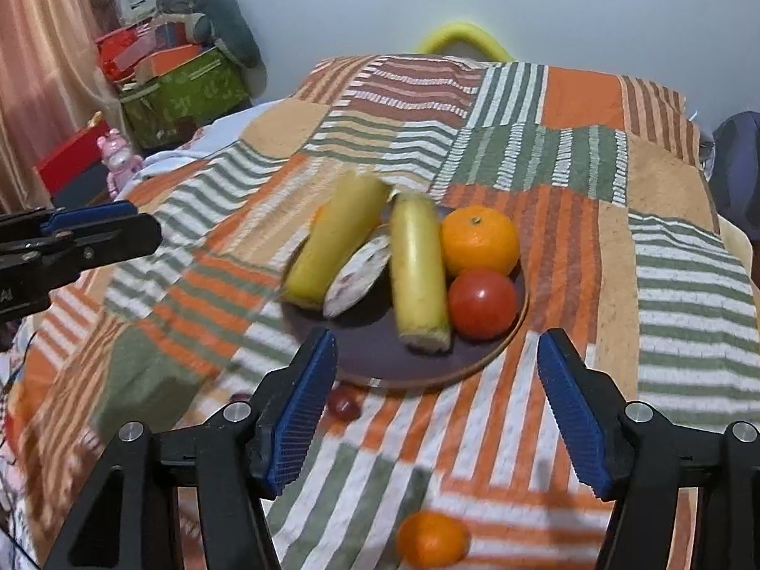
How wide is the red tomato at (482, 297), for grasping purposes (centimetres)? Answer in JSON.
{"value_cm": 5}
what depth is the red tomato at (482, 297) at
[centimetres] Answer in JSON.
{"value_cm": 25}
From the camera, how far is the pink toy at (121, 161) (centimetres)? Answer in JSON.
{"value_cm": 76}
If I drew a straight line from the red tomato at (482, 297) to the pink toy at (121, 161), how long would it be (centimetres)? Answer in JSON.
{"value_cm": 103}
